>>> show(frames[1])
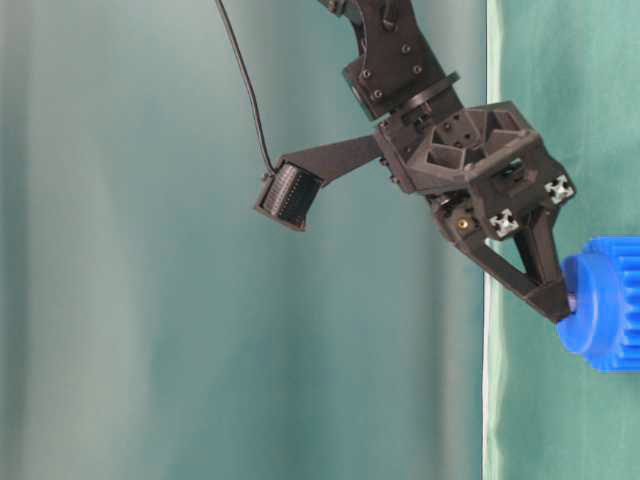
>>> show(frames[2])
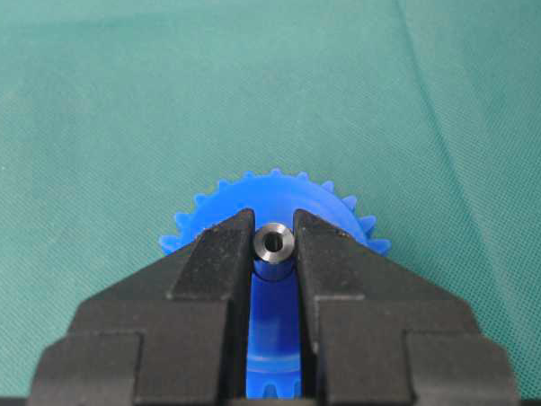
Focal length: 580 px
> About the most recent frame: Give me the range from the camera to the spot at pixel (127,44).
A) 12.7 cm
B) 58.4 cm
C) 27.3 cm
C
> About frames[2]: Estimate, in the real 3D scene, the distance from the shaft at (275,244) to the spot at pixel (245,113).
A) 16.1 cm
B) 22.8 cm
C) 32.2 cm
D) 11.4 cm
D
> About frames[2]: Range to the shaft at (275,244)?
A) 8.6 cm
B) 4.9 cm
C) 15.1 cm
C
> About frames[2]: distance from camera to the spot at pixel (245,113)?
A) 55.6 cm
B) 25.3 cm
B
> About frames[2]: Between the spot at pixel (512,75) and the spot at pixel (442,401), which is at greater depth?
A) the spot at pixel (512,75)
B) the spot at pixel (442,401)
A
